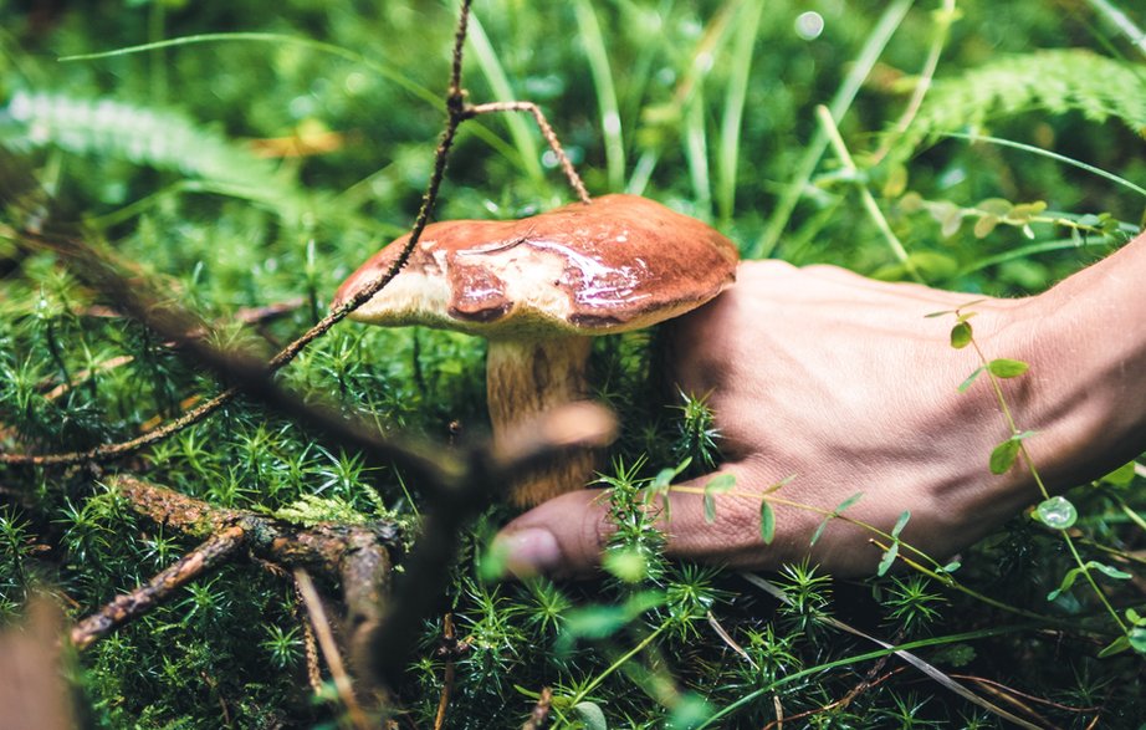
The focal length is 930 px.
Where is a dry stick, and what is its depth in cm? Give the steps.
Position in the image: (251, 534)
Endpoints: (72, 631), (398, 541)
Span in pixels = √((398 - 72)² + (631 - 541)²) = 338 px
True span ≈ 8.3 cm
Depth = focal length × true span / span in pixels = 930 × 8.3 / 338 = 22.8 cm
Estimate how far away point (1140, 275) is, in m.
0.224
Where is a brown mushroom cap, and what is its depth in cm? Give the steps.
Position in the image: (553, 270)
Endpoints: (337, 292), (736, 255)
Span in pixels = √((736 - 337)² + (292 - 255)²) = 401 px
True span ≈ 10.1 cm
Depth = focal length × true span / span in pixels = 930 × 10.1 / 401 = 23.4 cm
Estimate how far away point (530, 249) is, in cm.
23.3
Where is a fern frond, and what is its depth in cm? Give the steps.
Position in the image: (1035, 93)
Endpoints: (924, 103), (1145, 81)
Span in pixels = √((1145 - 924)² + (103 - 81)²) = 222 px
True span ≈ 8.6 cm
Depth = focal length × true span / span in pixels = 930 × 8.6 / 222 = 36.0 cm
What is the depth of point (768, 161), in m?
0.454
